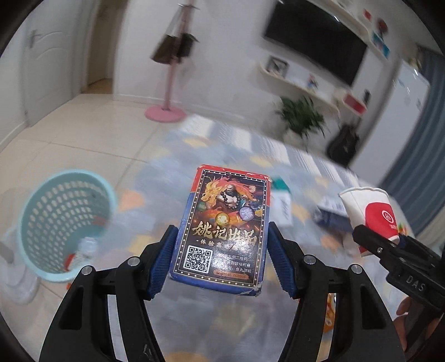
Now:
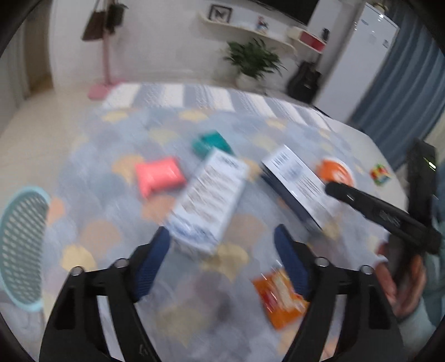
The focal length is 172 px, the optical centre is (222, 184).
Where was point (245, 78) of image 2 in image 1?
[292, 135]
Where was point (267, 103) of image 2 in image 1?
[315, 163]
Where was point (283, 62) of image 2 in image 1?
[327, 123]
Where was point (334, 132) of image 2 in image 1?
hidden
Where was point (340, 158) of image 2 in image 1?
hidden
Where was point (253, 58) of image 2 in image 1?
[302, 117]
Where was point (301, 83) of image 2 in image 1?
[341, 146]
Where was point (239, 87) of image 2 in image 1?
[285, 143]
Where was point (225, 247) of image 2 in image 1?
hidden
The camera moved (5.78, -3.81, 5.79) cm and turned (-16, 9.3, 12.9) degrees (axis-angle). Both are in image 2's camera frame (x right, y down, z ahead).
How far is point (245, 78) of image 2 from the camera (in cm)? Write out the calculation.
In image 1: (292, 135)
Lens distortion: too large to triangulate
Depth ≈ 125.9 cm
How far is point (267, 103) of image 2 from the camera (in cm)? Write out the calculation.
In image 1: (315, 163)
Lens distortion: too large to triangulate
Depth ≈ 44.9 cm
